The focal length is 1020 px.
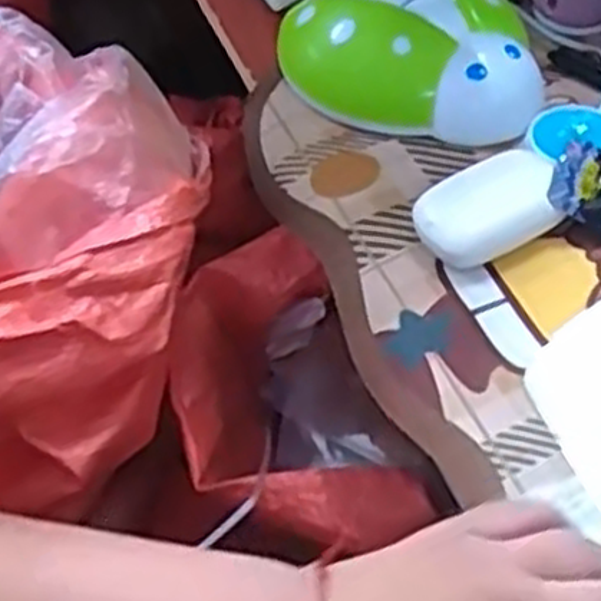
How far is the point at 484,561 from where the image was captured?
418 mm

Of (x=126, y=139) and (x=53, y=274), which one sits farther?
(x=126, y=139)

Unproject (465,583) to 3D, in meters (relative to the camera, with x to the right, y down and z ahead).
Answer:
(0.066, 0.112, 0.412)

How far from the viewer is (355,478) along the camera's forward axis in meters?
0.615

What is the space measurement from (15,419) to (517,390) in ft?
0.827

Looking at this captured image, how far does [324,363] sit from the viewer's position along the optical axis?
73.1 cm

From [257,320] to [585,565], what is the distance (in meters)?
0.365

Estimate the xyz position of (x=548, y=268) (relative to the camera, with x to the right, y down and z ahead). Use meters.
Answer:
(0.140, -0.018, 0.565)

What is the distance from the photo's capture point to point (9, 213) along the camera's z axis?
536 mm

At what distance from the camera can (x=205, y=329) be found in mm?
717

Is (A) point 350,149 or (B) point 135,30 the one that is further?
(B) point 135,30

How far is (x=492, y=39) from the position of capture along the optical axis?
2.061 feet

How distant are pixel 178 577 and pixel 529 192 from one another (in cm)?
29.0

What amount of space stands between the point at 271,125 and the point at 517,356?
0.780ft

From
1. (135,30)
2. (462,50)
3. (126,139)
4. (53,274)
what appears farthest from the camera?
(135,30)

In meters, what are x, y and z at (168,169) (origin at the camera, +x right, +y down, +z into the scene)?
(-0.076, -0.076, 0.588)

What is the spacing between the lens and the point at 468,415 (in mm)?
510

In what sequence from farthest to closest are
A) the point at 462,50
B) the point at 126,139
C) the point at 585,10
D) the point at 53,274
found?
the point at 585,10 > the point at 462,50 > the point at 126,139 > the point at 53,274

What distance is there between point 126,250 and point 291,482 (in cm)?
18.2

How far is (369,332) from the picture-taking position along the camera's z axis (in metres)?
0.563

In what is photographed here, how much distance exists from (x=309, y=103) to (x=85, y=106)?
0.167 meters

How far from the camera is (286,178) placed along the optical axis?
0.642 metres

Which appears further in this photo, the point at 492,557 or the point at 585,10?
the point at 585,10
